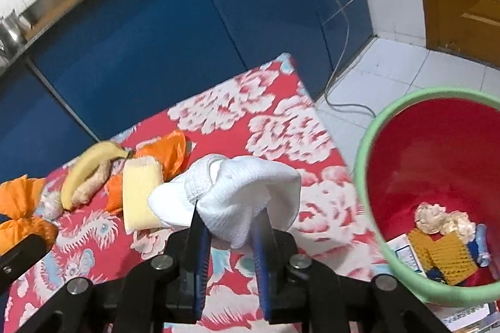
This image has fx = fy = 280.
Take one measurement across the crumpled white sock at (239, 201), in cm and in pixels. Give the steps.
Physical size: about 7.1 cm
Edges: (163, 183), (297, 215)
Size in pixels = sqrt((297 - 163)^2 + (215 - 183)^2) = 138 px
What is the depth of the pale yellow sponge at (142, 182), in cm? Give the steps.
Physical size: about 8.5 cm
Edges: (142, 156), (142, 230)
Size in pixels = 230 - 156 = 74 px
Depth = focal length * physical size / size in pixels = 280 * 8.5 / 74 = 32.2 cm
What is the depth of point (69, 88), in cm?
57.1
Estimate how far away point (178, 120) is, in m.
0.434
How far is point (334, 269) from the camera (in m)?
0.189
